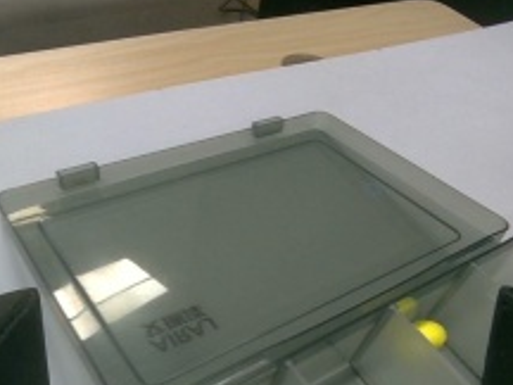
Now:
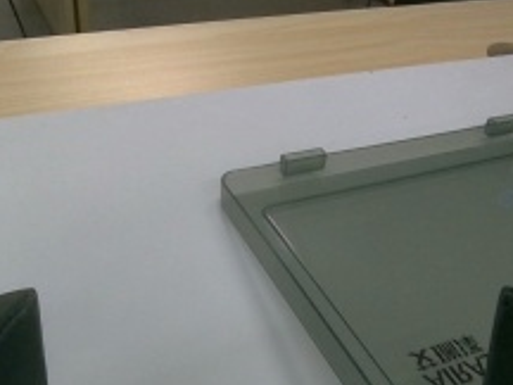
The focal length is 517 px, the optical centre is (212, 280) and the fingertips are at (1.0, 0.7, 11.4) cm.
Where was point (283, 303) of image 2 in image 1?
[48, 297]
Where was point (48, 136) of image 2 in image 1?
out of view
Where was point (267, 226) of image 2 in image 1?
[39, 236]
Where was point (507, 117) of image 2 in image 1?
[267, 120]
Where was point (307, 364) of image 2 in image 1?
[57, 346]
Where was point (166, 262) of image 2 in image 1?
out of view
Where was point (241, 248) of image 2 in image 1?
[15, 256]
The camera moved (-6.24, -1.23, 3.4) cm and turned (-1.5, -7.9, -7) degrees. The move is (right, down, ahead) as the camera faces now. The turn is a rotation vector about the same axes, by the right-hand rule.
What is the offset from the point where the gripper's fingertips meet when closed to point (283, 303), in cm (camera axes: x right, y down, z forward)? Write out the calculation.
Same point in image 1: (48, 297)
Lens distortion: small
With the camera's turn undone = (48, 297) rotated by (1.5, 7.9, 7) degrees = (123, 268)
Disparity in x = 123 - 283 = -160 px
Pixels from centre = 123 - 212 = -89 px
Depth = (focal length · move right - pixels from centre · move ahead) / disparity = (517 · (-6.24) - (-89) · 3.4) / (-160) = (-3226.08 - (-302.6)) / (-160) = -2923.48 / (-160) = 18.3 cm
Right of the camera = (x - centre x) · depth / focal length = (283 - 212) · 18.3 / 517 = 2.5 cm
Down from the camera = (y - centre y) · depth / focal length = (303 - 280) · 18.3 / 517 = 0.8 cm
Offset = (right, down, depth) - fingertips = (2.5, 0.8, 18.3) - (1.0, 0.7, 11.4) = (1.5, 0.1, 6.9) cm
Between the fingers? no
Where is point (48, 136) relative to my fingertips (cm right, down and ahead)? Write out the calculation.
Same point in image 1: out of view, so can't triangulate
Depth by eye ≈ 22.1 cm
Right of the camera = (x - centre x) · depth / focal length = (48 - 212) · 22.1 / 517 = -7.0 cm
Down from the camera = (y - centre y) · depth / focal length = (136 - 280) · 22.1 / 517 = -6.2 cm
Offset = (right, down, depth) - fingertips = (-7.0, -6.2, 22.1) - (1.0, 0.7, 11.4) = (-8.0, -6.9, 10.7) cm
Between the fingers? no
